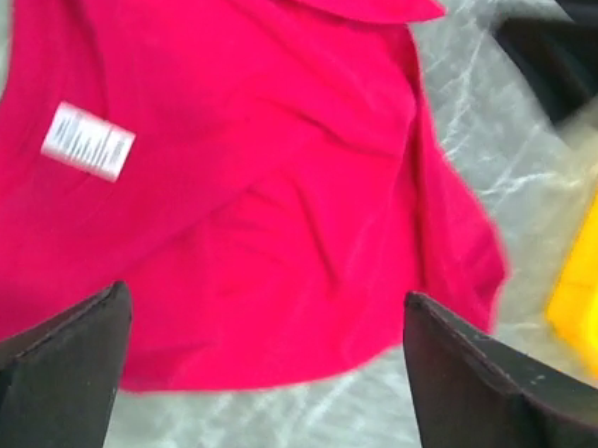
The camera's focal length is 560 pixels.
Distance from camera: which is greater, the yellow plastic tray near (587, 303) or the bright crimson cloth shirt near (284, 197)? the yellow plastic tray
Would the small white neck label near (81, 140) go between two walls 0.6 inches apart? Return a boolean. false
Report the longest visible dimension of the small white neck label near (81, 140). (in inches) 1.7 inches
